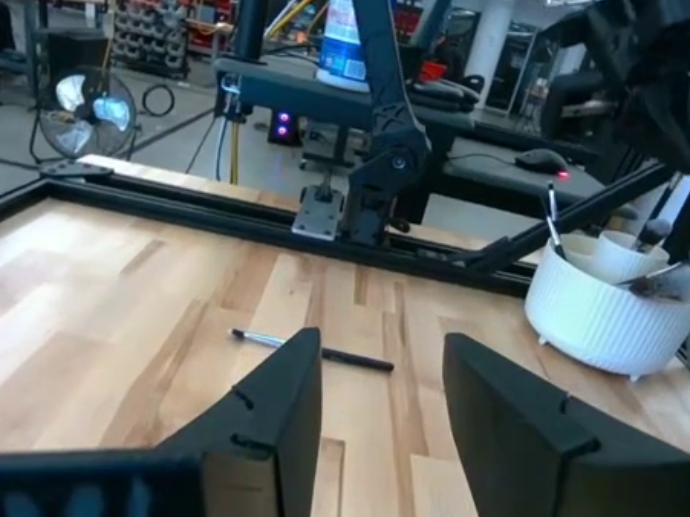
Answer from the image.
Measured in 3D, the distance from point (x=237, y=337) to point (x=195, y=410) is 0.088 meters.
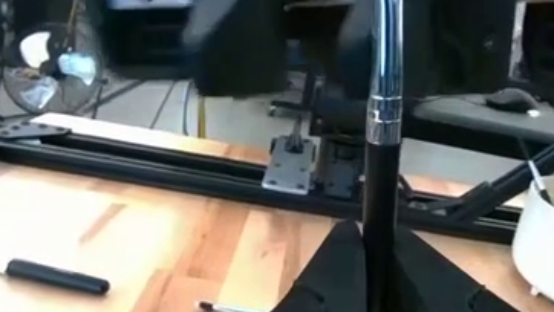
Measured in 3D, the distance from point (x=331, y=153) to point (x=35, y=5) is 3.475 meters.
